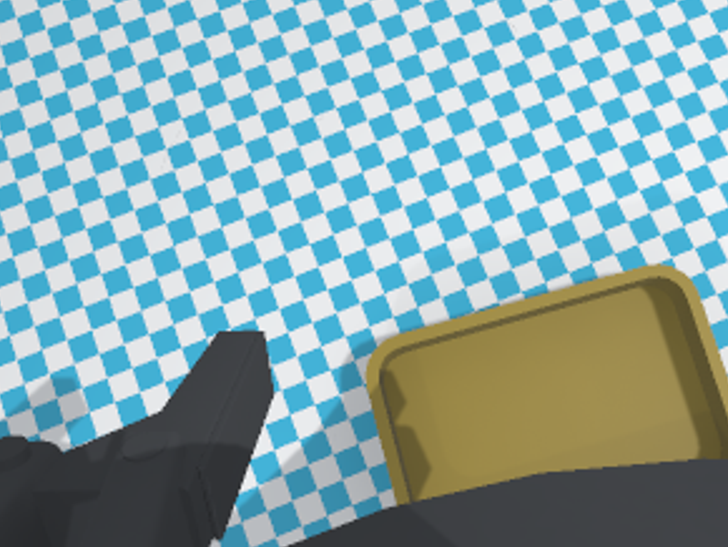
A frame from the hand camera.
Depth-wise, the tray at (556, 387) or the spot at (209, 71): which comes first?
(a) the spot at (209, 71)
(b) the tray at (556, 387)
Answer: b
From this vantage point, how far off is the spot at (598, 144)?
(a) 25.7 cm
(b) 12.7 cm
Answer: a
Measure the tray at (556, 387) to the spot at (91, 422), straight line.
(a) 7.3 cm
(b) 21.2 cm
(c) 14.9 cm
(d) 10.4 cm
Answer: c
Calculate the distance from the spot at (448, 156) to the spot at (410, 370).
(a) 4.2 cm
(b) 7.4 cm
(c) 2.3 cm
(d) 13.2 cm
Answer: b
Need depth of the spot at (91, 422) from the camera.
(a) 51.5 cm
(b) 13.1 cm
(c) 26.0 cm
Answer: c
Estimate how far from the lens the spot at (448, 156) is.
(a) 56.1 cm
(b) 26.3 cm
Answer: b
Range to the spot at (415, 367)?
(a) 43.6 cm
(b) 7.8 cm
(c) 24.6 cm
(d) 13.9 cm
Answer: c
